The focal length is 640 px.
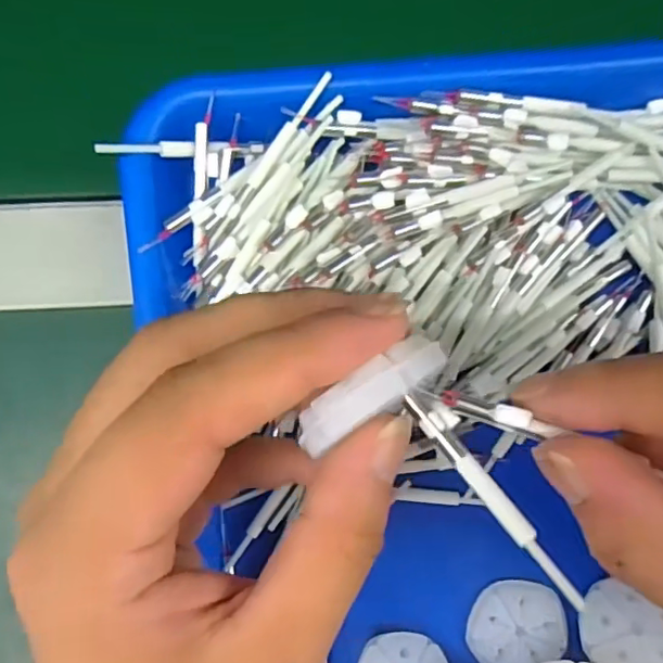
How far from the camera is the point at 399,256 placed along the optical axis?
0.232 metres

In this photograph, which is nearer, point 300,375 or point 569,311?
point 300,375

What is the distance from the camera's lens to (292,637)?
0.131 m

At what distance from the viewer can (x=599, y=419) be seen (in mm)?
139

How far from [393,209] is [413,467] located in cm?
9.4

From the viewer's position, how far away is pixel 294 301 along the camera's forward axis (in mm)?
147

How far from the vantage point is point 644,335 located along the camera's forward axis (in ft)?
0.825

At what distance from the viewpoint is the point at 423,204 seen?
22.9 cm

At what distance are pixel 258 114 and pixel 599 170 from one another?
12.5cm

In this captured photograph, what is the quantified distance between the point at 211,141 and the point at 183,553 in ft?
0.462

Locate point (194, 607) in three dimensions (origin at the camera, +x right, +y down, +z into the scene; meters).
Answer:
(-0.030, 0.060, 0.132)

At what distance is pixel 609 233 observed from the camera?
25.2 cm

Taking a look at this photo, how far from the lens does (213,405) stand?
11.9 cm

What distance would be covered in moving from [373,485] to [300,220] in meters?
0.112

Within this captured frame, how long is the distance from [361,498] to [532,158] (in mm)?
156

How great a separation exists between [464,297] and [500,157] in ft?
0.159

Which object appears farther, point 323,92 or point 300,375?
point 323,92

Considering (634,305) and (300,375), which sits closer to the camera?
(300,375)

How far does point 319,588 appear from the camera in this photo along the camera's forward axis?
0.435 ft

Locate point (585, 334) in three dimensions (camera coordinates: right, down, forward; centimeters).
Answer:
(9.6, 0.3, 24.7)

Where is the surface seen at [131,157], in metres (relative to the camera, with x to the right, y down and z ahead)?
(-0.068, -0.057, 0.230)
